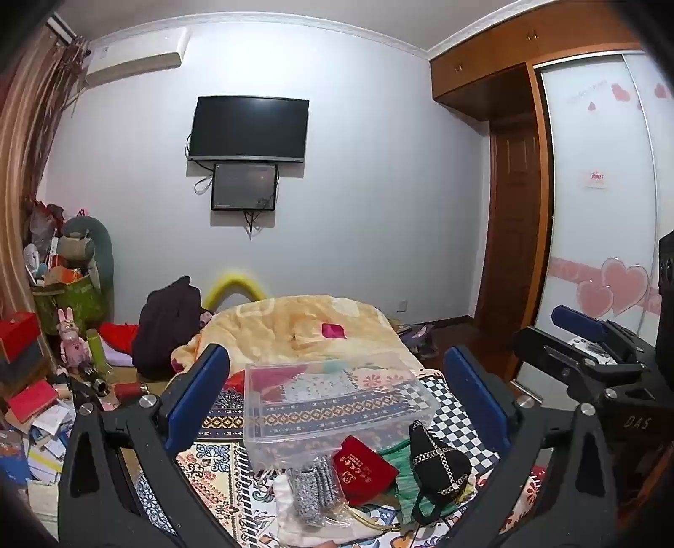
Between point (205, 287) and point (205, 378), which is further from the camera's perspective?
point (205, 287)

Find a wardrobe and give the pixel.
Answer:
(598, 211)

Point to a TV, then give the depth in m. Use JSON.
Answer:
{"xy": [249, 129], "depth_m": 1.343}

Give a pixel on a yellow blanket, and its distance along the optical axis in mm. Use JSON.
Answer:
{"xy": [303, 325], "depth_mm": 898}

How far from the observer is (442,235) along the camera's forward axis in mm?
2070

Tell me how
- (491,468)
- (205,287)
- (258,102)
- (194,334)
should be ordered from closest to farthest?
(491,468) < (194,334) < (258,102) < (205,287)

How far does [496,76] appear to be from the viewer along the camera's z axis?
3.691ft

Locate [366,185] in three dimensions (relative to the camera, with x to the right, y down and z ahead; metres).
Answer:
(0.203, -0.611, 1.751)

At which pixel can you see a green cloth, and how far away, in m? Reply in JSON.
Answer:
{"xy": [405, 476], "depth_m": 0.209}

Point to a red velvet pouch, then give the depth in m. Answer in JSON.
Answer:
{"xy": [362, 468], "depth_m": 0.224}

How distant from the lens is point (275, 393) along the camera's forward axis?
399mm

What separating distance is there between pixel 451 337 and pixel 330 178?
5.478 ft

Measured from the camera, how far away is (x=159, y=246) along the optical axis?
137.3 centimetres

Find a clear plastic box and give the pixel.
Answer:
(337, 405)

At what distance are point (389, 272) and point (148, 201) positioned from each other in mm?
1795

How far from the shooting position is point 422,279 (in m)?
2.102

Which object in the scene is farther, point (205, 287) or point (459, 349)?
point (205, 287)

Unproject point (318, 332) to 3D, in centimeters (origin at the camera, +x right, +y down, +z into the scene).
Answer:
(-6.6, 20.7, 88.0)

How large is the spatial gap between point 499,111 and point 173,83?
259.9 centimetres

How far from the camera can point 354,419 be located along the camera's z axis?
367 mm

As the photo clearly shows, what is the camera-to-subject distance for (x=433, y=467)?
0.200 metres

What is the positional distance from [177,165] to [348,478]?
1737mm

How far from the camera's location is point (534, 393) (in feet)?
3.544
